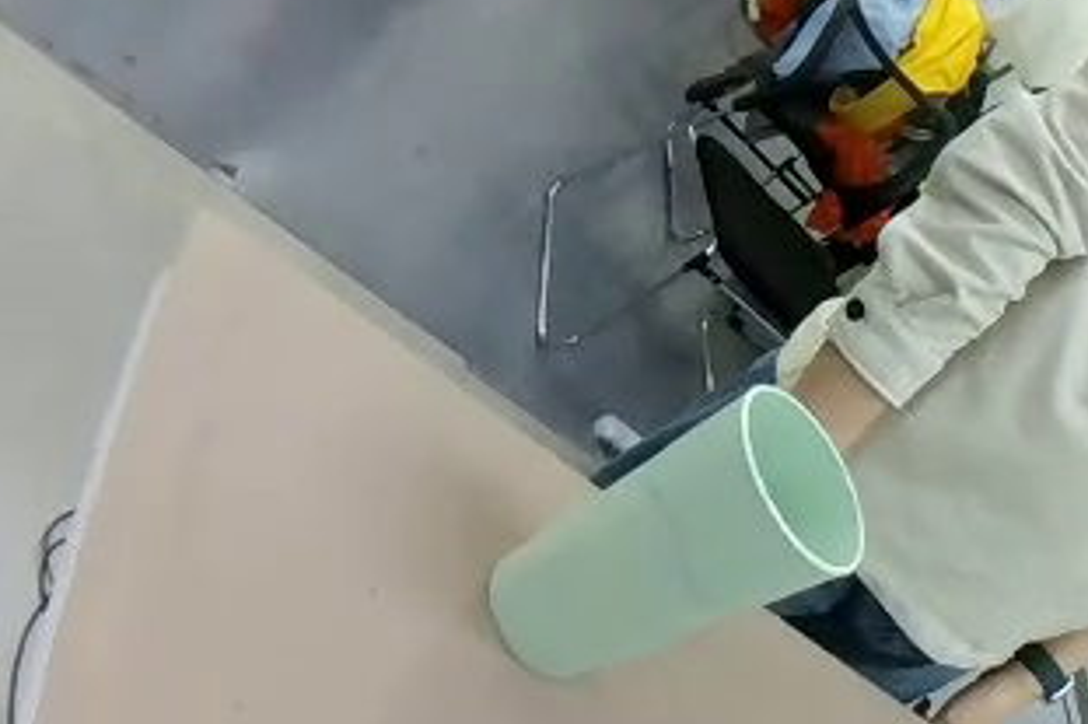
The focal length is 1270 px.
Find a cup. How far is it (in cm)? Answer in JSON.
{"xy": [673, 543], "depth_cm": 52.5}
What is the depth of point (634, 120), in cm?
315.9
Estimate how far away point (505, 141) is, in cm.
259.8
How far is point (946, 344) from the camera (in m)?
0.84
